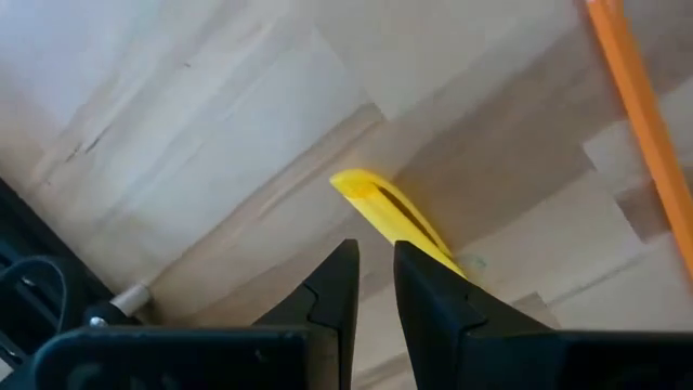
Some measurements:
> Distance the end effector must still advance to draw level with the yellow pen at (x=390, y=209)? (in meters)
0.026
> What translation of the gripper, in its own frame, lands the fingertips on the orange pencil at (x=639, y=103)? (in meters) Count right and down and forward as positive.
(0.079, -0.046, 0.013)
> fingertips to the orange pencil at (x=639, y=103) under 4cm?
no
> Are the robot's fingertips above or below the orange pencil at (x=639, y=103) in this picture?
below
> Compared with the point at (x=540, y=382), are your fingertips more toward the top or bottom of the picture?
top
